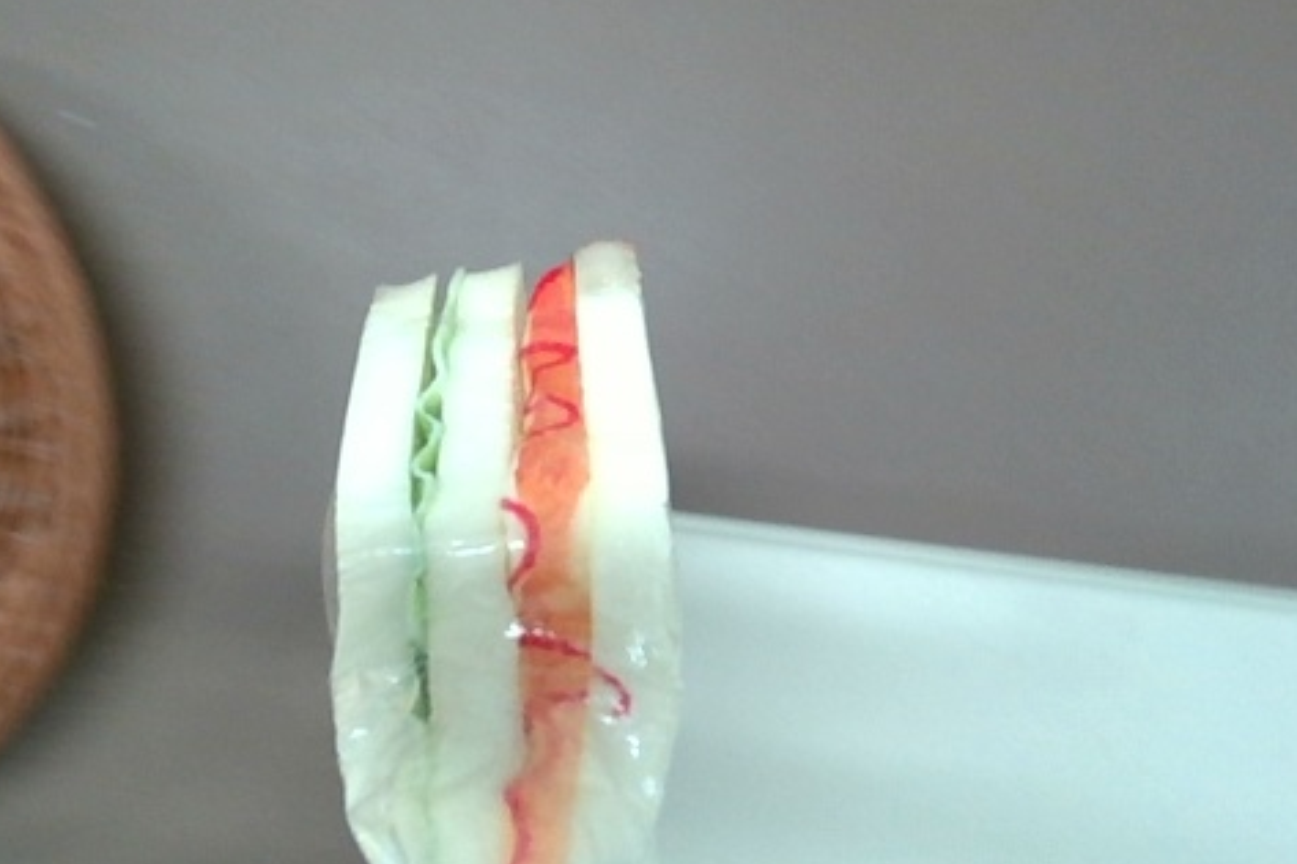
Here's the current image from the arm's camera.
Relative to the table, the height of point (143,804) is 0.0 cm.
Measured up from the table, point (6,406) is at 1.6 cm.
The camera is 39.5 cm above the table.
